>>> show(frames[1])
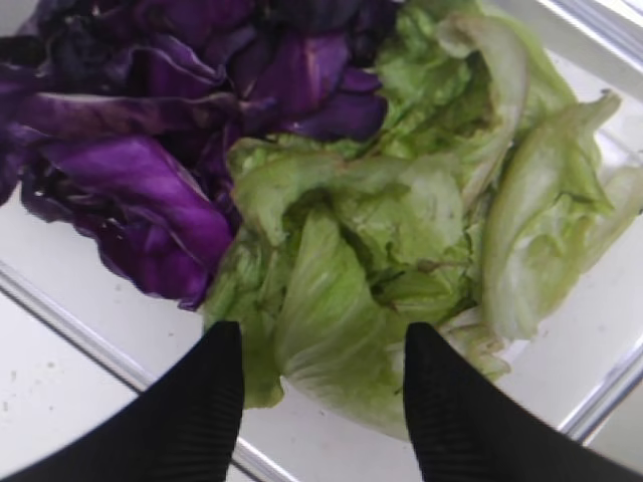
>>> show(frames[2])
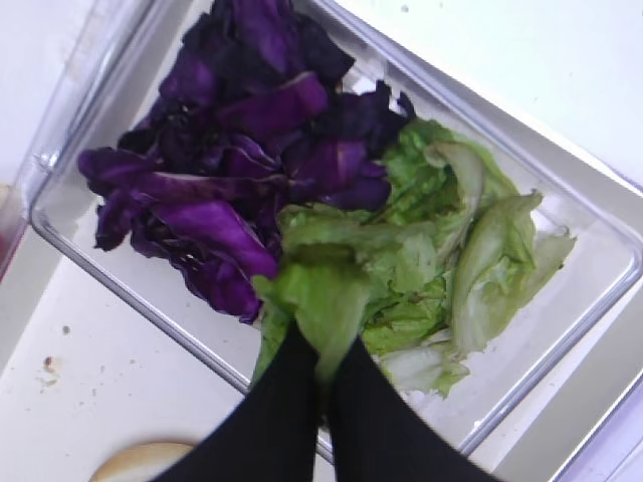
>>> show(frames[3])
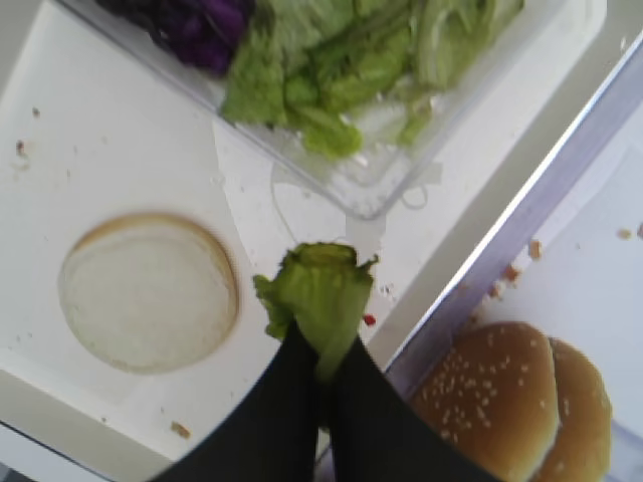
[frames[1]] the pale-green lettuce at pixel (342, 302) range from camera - 12 cm.
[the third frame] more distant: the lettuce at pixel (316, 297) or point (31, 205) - Point (31, 205).
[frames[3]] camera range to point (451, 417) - 20 cm.
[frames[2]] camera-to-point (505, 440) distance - 23 cm.
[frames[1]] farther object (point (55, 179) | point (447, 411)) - Point (55, 179).
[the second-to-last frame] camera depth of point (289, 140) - 20 cm.
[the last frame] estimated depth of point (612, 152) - 24 cm.
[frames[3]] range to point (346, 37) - 21 cm.
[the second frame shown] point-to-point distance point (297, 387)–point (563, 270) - 17 cm.
